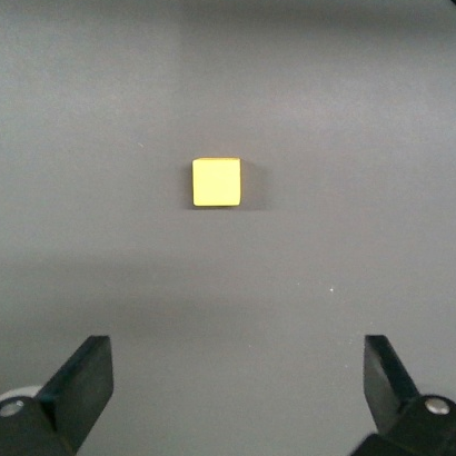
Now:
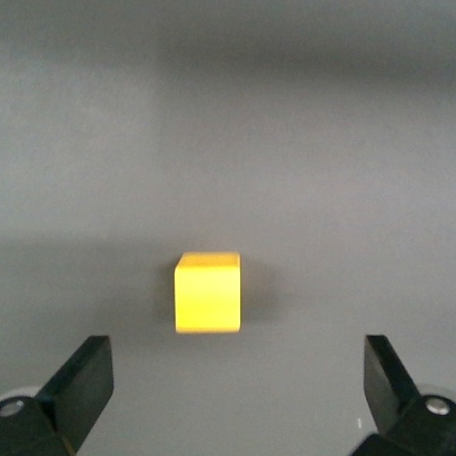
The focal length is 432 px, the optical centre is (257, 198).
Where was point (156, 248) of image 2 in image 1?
[179, 154]
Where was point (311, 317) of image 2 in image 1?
[294, 207]
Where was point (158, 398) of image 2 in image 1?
[181, 268]
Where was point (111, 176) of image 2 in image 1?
[146, 100]
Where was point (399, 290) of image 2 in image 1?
[361, 187]
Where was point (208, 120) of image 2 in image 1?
[216, 58]
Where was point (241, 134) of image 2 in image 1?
[241, 68]
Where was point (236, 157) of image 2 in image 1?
[237, 86]
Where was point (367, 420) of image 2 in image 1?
[338, 288]
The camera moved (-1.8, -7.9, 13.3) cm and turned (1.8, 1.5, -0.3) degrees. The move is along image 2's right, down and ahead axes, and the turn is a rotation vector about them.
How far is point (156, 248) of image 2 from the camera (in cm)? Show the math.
Match in image 1: (179, 154)
Lens distortion: small
Corrected for the turn = (179, 154) rotated by (-1.8, -1.5, 0.3) degrees = (168, 167)
Parallax in y = 167 - 248 = -81 px
Pixels from centre = 167 - 198 = -31 px
Depth = (focal length * move down - pixels from centre * move ahead) / parallax = (432 * (-7.9) - (-31) * 13.3) / (-81) = (-3412.8 - (-412.3)) / (-81) = -3000.5 / (-81) = 37.0 cm
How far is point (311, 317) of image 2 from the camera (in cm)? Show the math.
Match in image 1: (294, 207)
Lens distortion: small
Corrected for the turn = (294, 207) rotated by (-1.8, -1.5, 0.3) degrees = (283, 221)
Parallax in y = 221 - 317 = -96 px
Pixels from centre = 221 - 198 = 23 px
Depth = (focal length * move down - pixels from centre * move ahead) / parallax = (432 * (-7.9) - 23 * 13.3) / (-96) = (-3412.8 - 305.9) / (-96) = -3718.7 / (-96) = 38.7 cm
